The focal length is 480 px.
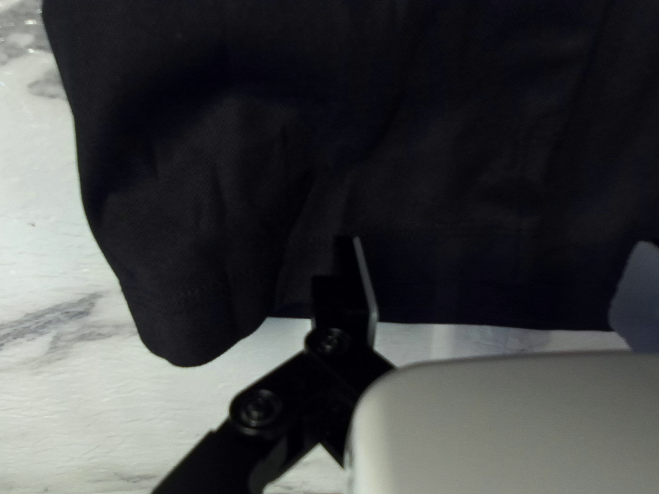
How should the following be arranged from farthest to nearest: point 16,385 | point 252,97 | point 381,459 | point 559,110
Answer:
point 16,385
point 559,110
point 252,97
point 381,459

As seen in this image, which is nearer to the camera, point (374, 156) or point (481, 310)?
point (374, 156)

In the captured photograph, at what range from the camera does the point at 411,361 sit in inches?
8.56

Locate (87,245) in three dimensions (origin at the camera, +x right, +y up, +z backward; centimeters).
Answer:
(-9.2, 0.0, -17.6)

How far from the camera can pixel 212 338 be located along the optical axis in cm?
15.3

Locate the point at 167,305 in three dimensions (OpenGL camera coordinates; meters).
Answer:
(-0.050, -0.018, -0.144)

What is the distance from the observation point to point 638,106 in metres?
0.158

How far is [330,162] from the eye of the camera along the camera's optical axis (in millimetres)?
154

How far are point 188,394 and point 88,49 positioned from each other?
159mm

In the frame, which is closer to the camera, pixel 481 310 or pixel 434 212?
pixel 434 212

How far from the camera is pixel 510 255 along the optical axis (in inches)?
7.05

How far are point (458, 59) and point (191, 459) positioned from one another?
0.406ft

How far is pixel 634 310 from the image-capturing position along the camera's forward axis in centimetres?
15.0

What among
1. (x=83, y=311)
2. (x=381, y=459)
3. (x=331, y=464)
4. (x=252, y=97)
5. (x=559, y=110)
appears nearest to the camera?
(x=381, y=459)

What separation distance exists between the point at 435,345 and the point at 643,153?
0.339ft

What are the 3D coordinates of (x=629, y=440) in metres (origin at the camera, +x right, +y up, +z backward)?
(0.041, -0.027, -0.070)

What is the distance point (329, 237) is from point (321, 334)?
0.064 meters

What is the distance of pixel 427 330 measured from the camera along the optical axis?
20.8cm

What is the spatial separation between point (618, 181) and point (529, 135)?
4.0 centimetres

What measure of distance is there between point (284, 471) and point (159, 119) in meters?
0.095

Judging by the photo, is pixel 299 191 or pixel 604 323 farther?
pixel 604 323

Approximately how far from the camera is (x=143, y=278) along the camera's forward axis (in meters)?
0.143

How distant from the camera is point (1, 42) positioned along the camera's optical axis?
0.136m
